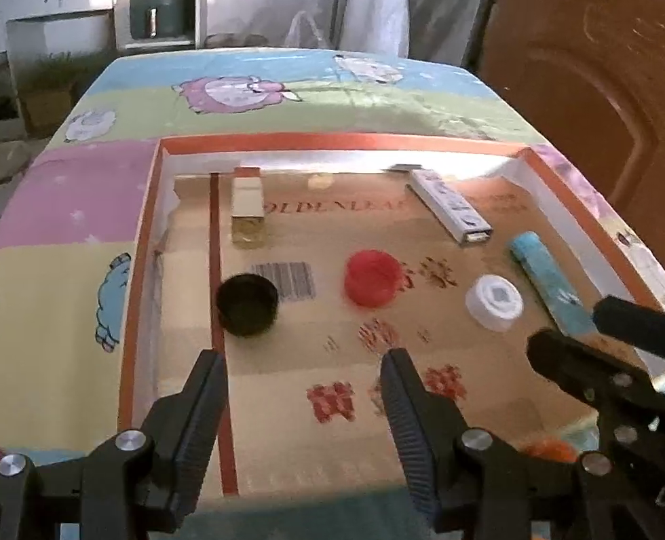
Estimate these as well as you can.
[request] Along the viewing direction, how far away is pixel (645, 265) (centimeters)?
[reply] Close to 29.0 cm.
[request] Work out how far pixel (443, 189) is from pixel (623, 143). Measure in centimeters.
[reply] 54.3 cm
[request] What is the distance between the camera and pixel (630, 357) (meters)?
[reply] 0.213 m.
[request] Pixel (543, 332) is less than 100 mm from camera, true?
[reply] no
